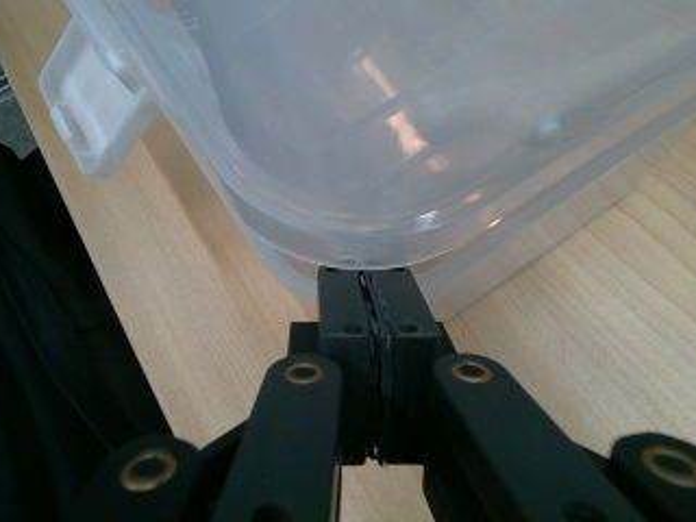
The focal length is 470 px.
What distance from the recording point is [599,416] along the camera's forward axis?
19.9cm

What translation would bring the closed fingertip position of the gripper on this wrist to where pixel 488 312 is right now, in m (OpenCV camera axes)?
(0.061, 0.015, 0.105)

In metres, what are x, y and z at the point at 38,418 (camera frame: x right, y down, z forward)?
(-0.152, 0.077, 0.221)

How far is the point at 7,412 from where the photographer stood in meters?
0.215

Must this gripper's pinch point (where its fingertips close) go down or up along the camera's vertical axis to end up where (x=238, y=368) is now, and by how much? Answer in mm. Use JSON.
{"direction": "down", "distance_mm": 42}

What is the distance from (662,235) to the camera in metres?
0.223

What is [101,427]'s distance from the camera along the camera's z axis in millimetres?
233

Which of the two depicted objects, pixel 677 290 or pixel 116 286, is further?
pixel 116 286

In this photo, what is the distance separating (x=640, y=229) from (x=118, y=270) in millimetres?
259

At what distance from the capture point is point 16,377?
224mm

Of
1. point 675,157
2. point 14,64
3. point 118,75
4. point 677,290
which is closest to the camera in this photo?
point 118,75

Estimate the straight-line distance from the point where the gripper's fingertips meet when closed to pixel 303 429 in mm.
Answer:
55

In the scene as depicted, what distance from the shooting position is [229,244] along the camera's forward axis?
243 millimetres

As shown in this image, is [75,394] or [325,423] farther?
[75,394]

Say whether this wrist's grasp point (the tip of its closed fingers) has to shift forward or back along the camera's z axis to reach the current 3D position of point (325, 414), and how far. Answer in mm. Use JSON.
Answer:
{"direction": "back", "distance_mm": 50}

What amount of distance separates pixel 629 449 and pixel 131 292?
0.765 feet

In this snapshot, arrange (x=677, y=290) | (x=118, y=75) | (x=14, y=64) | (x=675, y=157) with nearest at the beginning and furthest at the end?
(x=118, y=75) → (x=677, y=290) → (x=675, y=157) → (x=14, y=64)

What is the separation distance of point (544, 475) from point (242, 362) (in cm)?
18.5

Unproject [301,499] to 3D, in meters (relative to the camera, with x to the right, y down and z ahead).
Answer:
(-0.005, 0.025, 0.049)

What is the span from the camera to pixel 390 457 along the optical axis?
3.16 inches

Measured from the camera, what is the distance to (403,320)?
83mm

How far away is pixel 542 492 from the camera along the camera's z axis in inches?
1.96

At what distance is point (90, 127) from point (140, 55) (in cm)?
5.5

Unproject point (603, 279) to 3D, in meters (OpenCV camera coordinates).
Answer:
(0.115, 0.008, 0.219)

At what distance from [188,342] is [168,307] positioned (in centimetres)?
2.2

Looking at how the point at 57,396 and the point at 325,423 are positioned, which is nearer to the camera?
the point at 325,423

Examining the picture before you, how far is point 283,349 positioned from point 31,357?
133mm
